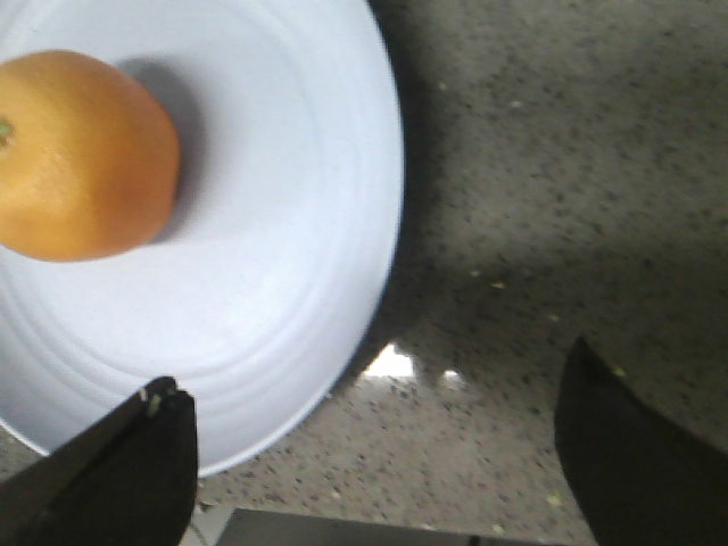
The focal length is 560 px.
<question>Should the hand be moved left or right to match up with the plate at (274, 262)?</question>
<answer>Left, no doubt.</answer>
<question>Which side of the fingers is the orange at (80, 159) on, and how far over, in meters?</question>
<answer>0.092 meters left, more or less.</answer>
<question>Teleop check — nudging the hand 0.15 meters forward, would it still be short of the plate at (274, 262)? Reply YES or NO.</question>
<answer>NO</answer>
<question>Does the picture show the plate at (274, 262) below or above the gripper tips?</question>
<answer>The plate at (274, 262) appears above the gripper tips in the picture.</answer>
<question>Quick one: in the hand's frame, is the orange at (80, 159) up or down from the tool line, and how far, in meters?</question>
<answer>About 0.038 meters up.</answer>
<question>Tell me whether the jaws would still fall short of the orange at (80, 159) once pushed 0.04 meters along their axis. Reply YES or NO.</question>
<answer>YES</answer>
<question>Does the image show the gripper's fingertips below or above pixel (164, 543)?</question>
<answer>In the image, the gripper's fingertips are above pixel (164, 543).</answer>
